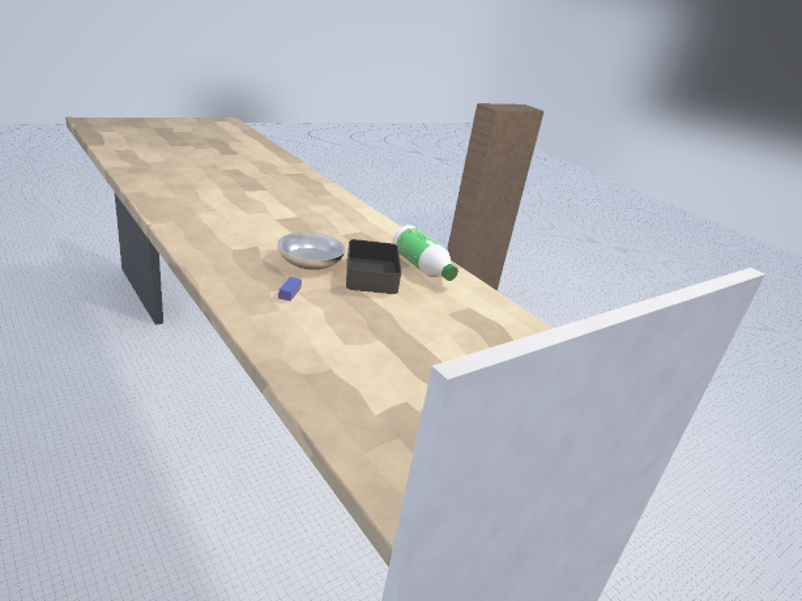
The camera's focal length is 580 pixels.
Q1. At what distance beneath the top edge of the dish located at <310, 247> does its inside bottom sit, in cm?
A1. 2.6 centimetres.

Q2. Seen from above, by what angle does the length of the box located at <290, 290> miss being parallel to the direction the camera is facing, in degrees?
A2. 7 deg.

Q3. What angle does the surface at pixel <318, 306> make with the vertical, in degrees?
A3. 90 deg.

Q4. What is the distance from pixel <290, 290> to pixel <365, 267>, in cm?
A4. 20.4 centimetres.

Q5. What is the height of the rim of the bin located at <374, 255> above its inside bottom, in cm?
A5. 3.9 centimetres.

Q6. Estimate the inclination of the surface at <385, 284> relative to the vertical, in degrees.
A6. 0 deg.

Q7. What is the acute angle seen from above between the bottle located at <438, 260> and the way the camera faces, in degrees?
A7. 37 deg.

